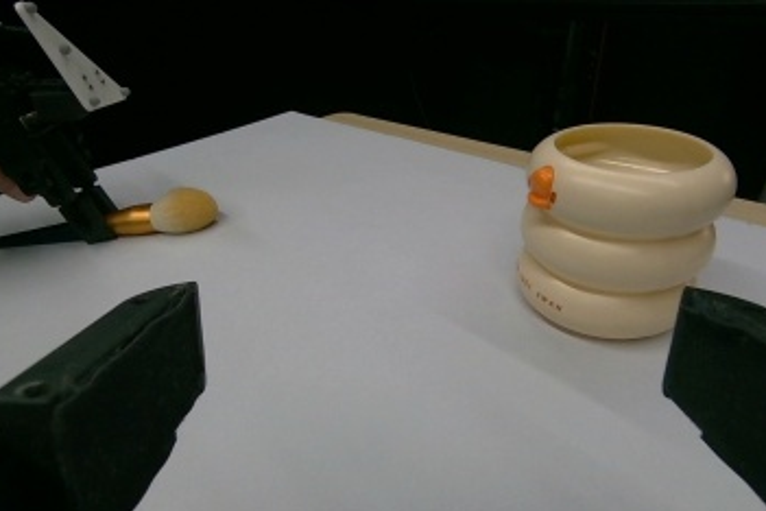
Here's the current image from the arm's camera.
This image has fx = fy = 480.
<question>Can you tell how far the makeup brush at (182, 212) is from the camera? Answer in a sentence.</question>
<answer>From the viewpoint of this photo, the makeup brush at (182, 212) is 40.2 centimeters away.</answer>
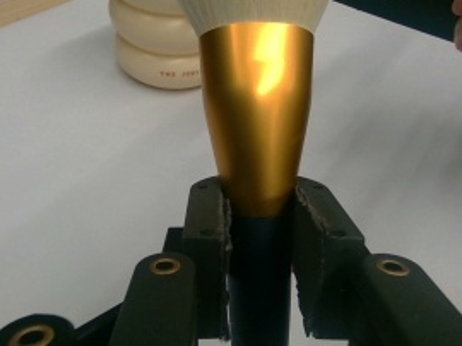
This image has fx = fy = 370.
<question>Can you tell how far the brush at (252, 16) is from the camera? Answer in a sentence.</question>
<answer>From the viewpoint of this photo, the brush at (252, 16) is 7.5 centimeters away.</answer>
